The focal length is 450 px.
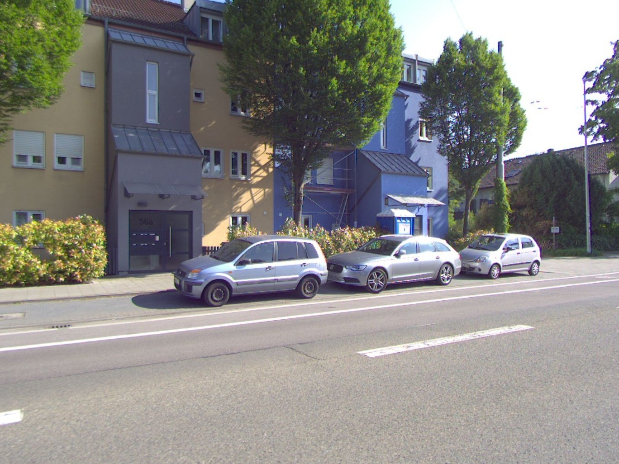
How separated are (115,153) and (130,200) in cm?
155

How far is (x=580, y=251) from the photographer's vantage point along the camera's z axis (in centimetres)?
2626

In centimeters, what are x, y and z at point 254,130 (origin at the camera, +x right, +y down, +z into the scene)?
(-246, -433, 1966)

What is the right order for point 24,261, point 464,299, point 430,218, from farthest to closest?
point 430,218, point 24,261, point 464,299

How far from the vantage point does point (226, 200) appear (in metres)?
19.0

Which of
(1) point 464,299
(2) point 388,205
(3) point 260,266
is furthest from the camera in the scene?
(2) point 388,205

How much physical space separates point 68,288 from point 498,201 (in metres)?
19.7

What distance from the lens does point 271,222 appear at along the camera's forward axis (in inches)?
795

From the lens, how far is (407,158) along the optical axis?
22.5m

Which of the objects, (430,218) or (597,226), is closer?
(430,218)

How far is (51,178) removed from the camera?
15.5 metres

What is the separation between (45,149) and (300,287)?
10.8m

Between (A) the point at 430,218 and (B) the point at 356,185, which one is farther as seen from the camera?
(A) the point at 430,218

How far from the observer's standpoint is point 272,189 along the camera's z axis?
20241mm

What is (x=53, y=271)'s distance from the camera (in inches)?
506

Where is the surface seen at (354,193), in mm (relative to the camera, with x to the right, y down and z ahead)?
(2150, -1793, 21734)

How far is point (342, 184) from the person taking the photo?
2193 centimetres

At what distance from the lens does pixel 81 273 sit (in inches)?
486

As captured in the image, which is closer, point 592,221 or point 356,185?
point 356,185

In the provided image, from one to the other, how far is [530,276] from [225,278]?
10255mm

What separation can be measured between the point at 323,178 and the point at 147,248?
9.69 m

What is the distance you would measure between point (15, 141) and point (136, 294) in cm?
845

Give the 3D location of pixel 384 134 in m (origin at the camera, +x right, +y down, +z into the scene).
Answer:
(3.73, -4.68, 22.34)
